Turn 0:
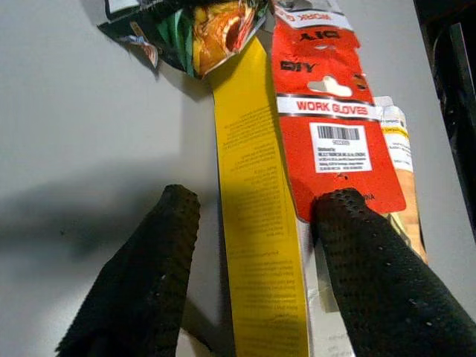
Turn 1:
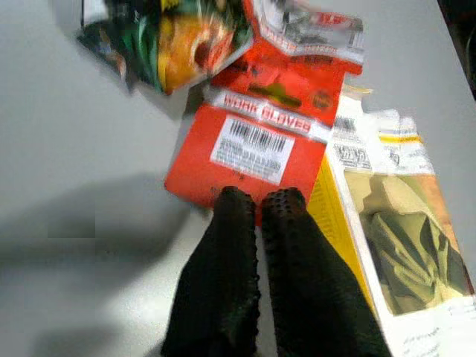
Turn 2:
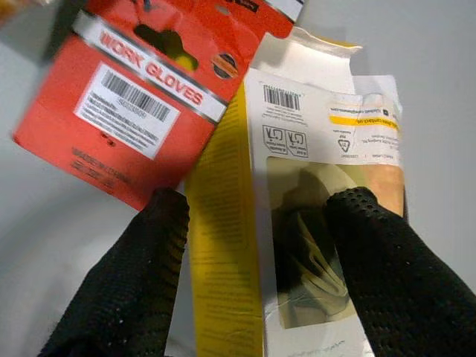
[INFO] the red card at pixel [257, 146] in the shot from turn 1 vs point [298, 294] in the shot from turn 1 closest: point [298, 294] in the shot from turn 1
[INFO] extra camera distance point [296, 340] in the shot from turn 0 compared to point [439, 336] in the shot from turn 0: 4.3 cm
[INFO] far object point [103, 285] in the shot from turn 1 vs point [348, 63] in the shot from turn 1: point [348, 63] in the shot from turn 1
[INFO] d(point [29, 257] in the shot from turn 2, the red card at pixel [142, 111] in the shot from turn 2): 6.1 cm
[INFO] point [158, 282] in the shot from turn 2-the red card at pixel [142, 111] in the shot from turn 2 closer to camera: point [158, 282] in the shot from turn 2
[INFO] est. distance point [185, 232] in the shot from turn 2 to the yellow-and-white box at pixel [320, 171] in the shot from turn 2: 5.2 cm
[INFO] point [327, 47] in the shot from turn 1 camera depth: 15.3 cm
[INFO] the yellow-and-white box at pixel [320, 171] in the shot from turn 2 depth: 10.9 cm
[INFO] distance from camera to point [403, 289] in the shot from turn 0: 6.0 cm
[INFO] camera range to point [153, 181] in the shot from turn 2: 10.4 cm
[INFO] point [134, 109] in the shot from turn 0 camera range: 11.4 cm
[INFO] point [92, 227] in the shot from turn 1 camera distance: 9.7 cm
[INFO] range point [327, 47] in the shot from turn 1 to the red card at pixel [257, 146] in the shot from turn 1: 7.6 cm
